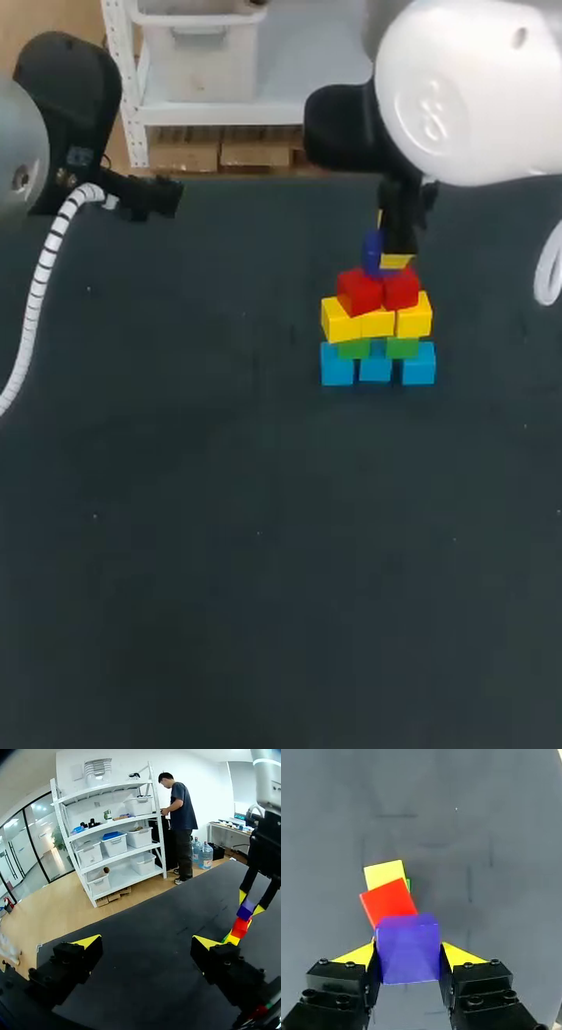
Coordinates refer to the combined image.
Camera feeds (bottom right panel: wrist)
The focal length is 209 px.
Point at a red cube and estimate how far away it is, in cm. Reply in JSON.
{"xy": [387, 902], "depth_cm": 12.8}
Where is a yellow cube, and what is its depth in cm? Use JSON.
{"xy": [383, 874], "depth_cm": 15.9}
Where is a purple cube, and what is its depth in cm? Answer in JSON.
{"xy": [408, 947], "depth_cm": 9.5}
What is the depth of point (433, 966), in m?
0.096
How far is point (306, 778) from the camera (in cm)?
24.1
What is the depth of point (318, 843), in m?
0.239
